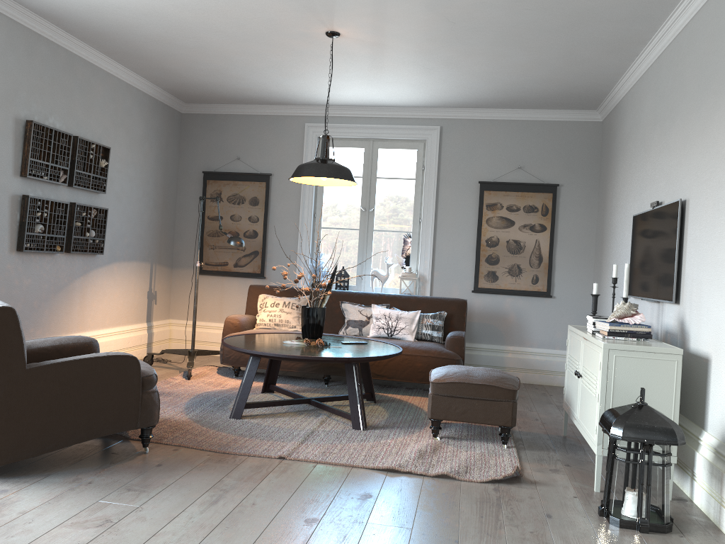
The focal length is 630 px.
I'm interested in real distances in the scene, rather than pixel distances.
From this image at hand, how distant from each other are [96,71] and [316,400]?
3.40 m

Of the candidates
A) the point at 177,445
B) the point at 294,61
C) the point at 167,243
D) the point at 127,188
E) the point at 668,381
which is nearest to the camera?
the point at 668,381

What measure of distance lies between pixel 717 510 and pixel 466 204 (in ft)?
13.3

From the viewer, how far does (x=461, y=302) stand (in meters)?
5.88

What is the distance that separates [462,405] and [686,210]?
5.69 feet

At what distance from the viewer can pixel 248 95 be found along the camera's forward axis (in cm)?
642

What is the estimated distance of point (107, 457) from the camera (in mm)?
3263

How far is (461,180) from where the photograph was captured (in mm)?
6460

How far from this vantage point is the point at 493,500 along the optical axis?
2978 mm

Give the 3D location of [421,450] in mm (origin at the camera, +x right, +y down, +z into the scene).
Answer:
(340, 1047, 3611)

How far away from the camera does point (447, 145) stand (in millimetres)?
6488

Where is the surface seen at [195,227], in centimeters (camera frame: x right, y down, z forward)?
(-185, -45, 695)

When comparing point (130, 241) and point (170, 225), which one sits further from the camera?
point (170, 225)

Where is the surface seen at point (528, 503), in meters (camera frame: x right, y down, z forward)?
(0.78, 1.11, 2.96)

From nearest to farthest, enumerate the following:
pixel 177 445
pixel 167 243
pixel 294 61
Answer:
pixel 177 445 → pixel 294 61 → pixel 167 243

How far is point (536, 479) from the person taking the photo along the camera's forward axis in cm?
333

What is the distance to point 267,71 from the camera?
18.2ft

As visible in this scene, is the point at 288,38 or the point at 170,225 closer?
the point at 288,38

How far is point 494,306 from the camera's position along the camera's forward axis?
21.0 ft

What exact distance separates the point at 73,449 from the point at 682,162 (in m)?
3.82

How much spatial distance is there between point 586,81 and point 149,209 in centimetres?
433

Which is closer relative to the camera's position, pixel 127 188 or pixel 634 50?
pixel 634 50

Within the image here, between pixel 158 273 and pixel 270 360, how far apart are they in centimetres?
239
